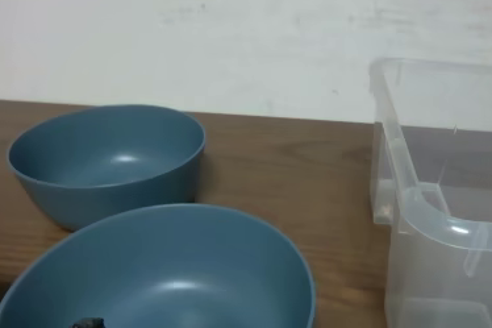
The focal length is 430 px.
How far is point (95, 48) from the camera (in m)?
0.569
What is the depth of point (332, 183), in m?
0.471
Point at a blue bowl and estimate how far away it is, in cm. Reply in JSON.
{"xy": [105, 161], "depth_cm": 46.1}
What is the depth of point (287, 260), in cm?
27.9
